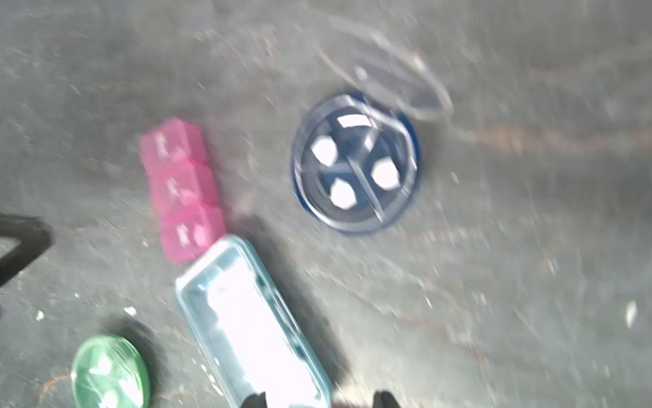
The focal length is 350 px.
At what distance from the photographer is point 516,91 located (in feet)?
0.606

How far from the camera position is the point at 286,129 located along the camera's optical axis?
232 millimetres

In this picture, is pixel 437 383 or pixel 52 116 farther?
pixel 52 116

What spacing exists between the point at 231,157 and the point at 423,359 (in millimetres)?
172

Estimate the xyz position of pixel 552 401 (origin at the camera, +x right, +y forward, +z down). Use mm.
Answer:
(114, 179, 92)

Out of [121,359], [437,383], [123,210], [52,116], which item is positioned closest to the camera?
[437,383]

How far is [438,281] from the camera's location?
198 millimetres

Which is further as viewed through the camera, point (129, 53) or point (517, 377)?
point (129, 53)

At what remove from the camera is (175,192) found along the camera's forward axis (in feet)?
0.779

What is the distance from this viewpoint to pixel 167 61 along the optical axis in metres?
0.268

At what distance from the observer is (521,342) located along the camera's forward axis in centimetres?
18.3

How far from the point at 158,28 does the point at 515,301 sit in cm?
29.9

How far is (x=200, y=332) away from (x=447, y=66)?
0.222 metres

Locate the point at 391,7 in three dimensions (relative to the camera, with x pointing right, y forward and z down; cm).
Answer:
(3.8, 20.7, -10.6)

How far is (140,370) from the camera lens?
0.261 metres

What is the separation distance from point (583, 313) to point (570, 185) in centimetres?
5.8

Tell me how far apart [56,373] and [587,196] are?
1.394ft

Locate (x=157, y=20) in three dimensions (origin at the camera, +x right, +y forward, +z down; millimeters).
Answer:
(-131, 271, -132)

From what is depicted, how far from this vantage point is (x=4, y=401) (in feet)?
1.123

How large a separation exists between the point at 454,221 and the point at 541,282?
0.050 metres

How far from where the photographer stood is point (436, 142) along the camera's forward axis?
0.198 m

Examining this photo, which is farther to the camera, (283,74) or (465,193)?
(283,74)

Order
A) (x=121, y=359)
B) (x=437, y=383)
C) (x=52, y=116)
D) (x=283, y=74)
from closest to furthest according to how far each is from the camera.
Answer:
(x=437, y=383)
(x=283, y=74)
(x=121, y=359)
(x=52, y=116)
